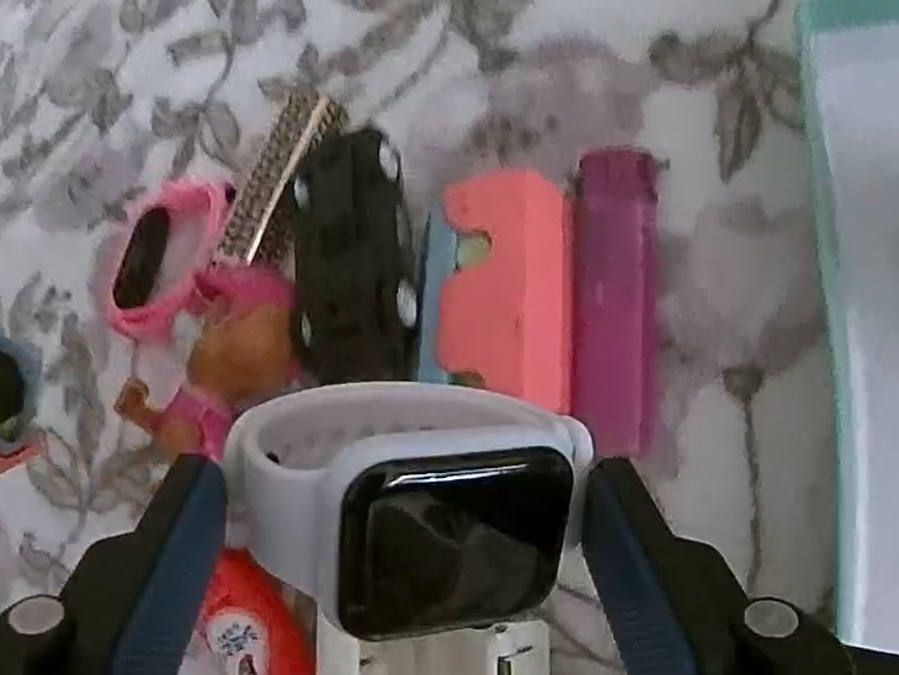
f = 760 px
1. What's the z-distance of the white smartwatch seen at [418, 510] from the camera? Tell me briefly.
Estimated at 10.1 cm.
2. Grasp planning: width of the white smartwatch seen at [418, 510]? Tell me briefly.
Just about 5.0 cm.
